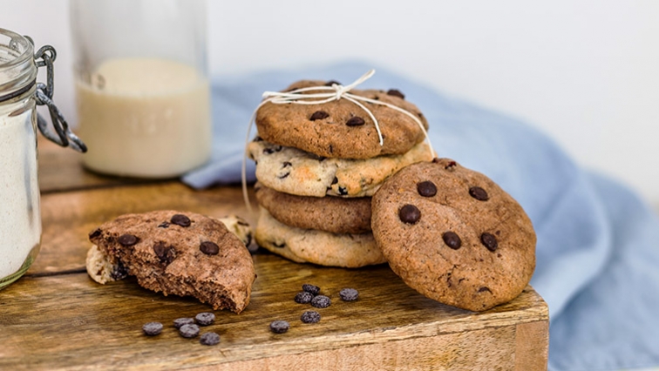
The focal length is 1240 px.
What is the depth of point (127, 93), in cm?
68.9
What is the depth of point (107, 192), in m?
0.689
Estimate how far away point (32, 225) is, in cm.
56.5
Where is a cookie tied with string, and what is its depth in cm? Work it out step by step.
Position in the image: (343, 122)
Opposite edges: (255, 120), (426, 125)
Size in the image = √((426 − 255)² + (125 − 120)²) = 171 px
True size ≈ 7.9 cm
Distance = focal length × true size ÷ size in the image = 1240 × 7.9 ÷ 171 = 57.3 cm
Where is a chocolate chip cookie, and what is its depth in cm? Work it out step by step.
Position in the image: (326, 170)
Opposite edges: (256, 170), (429, 159)
Size in the image = √((429 − 256)² + (170 − 159)²) = 173 px
True size ≈ 8.0 cm
Distance = focal length × true size ÷ size in the image = 1240 × 8.0 ÷ 173 = 57.3 cm
